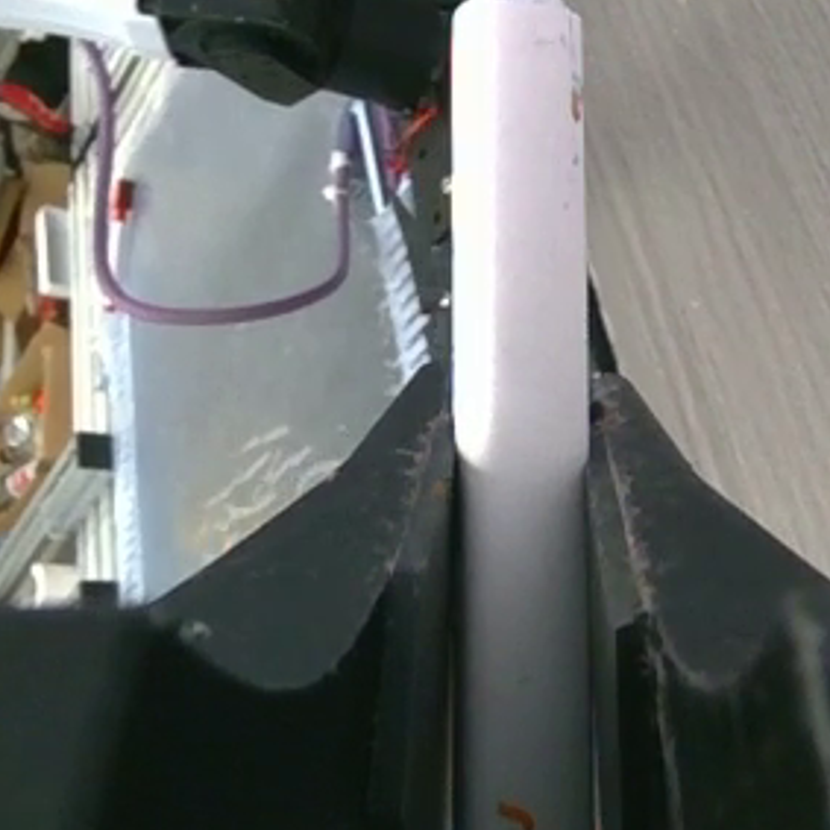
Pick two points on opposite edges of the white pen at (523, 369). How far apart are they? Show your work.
Real span ≈ 1.2 cm
Edges: (451, 370), (589, 369)
Span in pixels = √((589 − 451)² + (370 − 369)²) = 138 px
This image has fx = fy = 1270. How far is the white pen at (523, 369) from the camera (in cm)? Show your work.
Distance from the camera = focal length × real span ÷ span in pixels = 1270 × 1.2 ÷ 138 = 11.0 cm
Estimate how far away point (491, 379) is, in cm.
11.0
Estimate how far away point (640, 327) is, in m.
0.489
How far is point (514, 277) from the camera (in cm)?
11.1
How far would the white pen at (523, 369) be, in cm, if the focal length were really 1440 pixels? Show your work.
Distance from the camera = focal length × real span ÷ span in pixels = 1440 × 1.2 ÷ 138 = 12.5 cm
